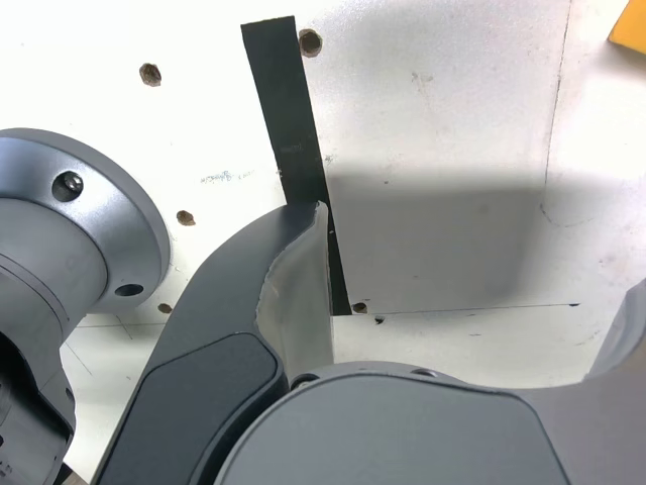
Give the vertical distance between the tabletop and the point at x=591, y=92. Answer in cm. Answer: 0.0
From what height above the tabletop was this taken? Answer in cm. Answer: 15.6
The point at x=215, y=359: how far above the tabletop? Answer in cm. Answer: 11.3
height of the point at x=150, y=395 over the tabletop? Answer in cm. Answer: 12.0
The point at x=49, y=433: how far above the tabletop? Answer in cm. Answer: 8.6
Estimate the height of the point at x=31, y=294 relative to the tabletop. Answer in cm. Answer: 6.1
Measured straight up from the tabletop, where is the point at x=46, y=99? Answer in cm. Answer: 0.0
